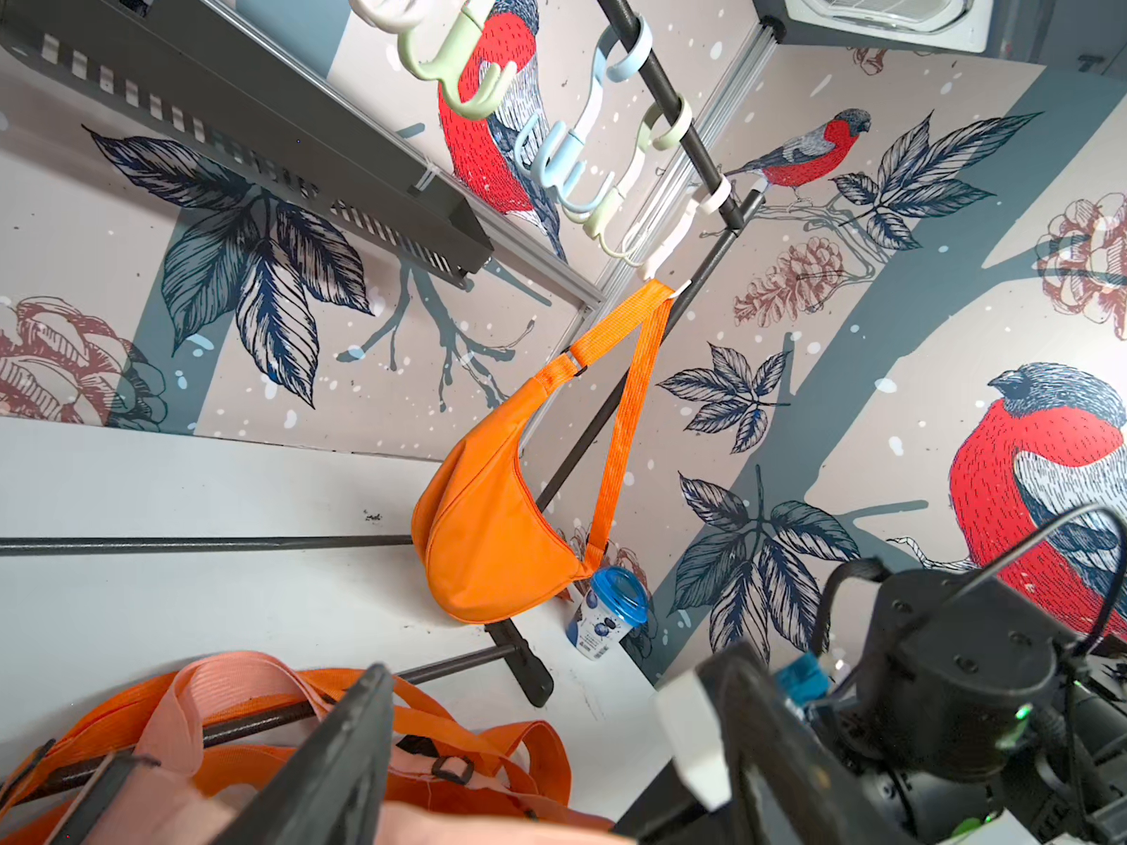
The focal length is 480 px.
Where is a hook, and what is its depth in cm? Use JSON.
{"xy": [451, 51], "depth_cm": 27.5}
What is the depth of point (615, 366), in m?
0.937
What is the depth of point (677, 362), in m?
0.844
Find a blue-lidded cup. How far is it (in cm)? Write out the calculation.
Position in the image: (615, 605)
Opposite edges: (567, 637), (640, 583)
Size in pixels = √((640 - 567)² + (637 - 583)²) = 91 px
True size ≈ 13.4 cm
Depth = focal length × true size / size in pixels = 480 × 13.4 / 91 = 70.7 cm
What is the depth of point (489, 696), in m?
0.544
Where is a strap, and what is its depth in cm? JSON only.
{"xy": [653, 329], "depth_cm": 54.9}
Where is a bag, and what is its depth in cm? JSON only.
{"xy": [498, 561], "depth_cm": 56.2}
